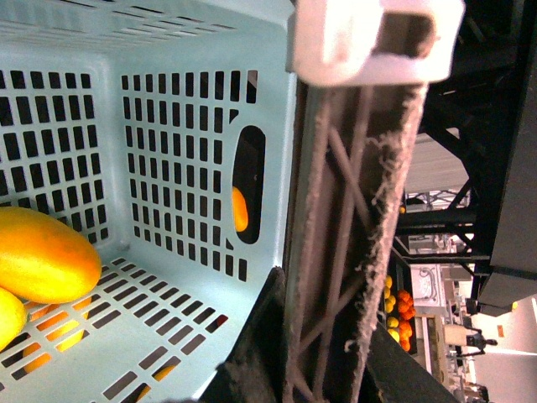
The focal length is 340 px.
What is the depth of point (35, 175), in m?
0.28
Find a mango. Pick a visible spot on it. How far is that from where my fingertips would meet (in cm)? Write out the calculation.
Where the fingertips would meet: pixel (297, 276), depth: about 10.2 cm
Mango: pixel (42, 256), depth: about 24.7 cm
Ahead = object depth - fingertip depth = 24.7 - 10.2 = 14.5 cm
Right of the fingertips: about -17.6 cm
Down from the fingertips: about 1.6 cm
Total distance = sqrt(ahead^2 + right^2 + down^2) = sqrt(14.5^2 + (-17.6)^2 + 1.6^2) = 22.9 cm
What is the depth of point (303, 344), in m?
0.07
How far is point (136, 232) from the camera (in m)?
0.36
